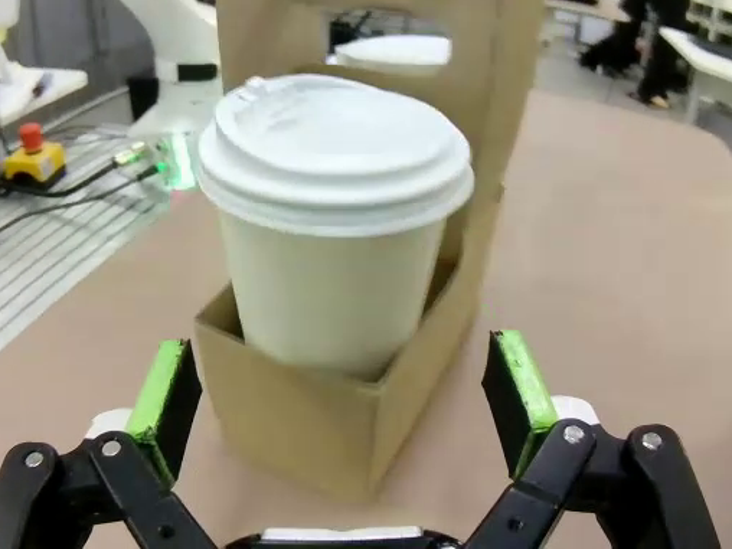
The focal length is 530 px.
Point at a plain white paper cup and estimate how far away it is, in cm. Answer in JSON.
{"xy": [335, 177], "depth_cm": 13.7}
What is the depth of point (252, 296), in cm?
17.6
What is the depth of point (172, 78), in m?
0.69
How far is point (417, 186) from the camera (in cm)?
14.1
